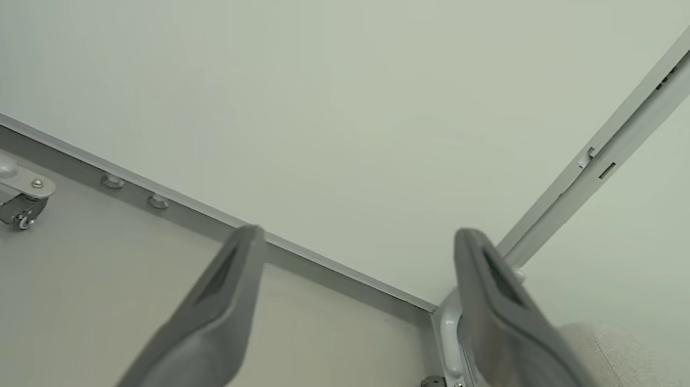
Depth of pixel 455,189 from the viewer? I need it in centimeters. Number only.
83.3
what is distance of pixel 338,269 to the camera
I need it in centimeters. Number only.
91.4
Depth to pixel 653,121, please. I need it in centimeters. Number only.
77.6
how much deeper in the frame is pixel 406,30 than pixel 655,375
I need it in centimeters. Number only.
11.4
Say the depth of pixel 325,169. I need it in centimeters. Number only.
81.1
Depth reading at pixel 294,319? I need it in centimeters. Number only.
84.1
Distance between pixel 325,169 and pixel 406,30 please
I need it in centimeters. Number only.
25.4
